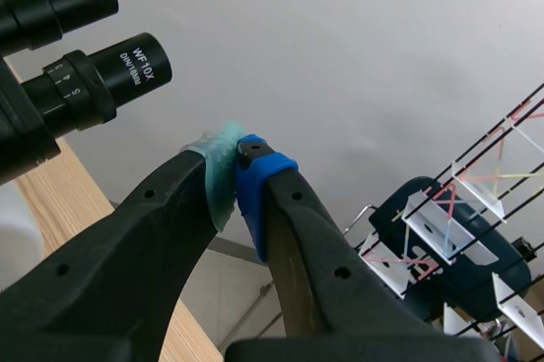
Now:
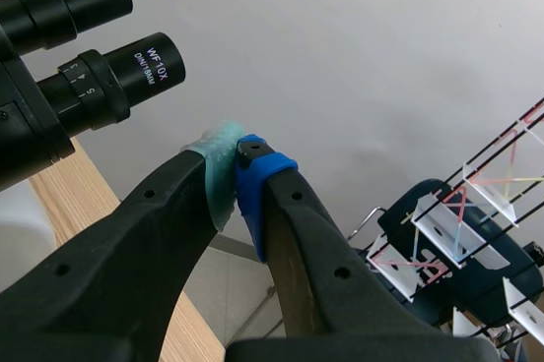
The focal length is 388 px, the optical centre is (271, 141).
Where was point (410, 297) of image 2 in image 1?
[401, 294]
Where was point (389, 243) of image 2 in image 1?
[380, 241]
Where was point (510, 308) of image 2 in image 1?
[500, 303]
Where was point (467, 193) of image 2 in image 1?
[456, 190]
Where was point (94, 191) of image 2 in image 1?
[83, 193]
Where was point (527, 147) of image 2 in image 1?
[514, 143]
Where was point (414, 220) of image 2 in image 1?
[404, 218]
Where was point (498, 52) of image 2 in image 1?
[485, 51]
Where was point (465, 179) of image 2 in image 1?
[454, 176]
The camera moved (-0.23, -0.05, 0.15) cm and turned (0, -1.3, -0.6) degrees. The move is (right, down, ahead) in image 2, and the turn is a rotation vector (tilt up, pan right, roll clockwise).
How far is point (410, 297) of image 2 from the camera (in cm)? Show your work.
Match in image 1: (401, 294)
Lens distortion: small
With the camera's turn undone = (401, 294) rotated by (0, 1.3, 0.6) degrees = (409, 297)
Disparity in x = 409 - 410 = -1 px, too small to triangulate
Depth by eye ≈ 96.2 cm
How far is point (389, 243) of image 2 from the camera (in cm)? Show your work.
Match in image 1: (380, 241)
Lens distortion: small
With the camera's turn undone = (380, 241) rotated by (0, 1.3, 0.6) degrees = (388, 243)
Disparity in x = 388 - 389 = -1 px, too small to triangulate
Depth by eye ≈ 107.8 cm
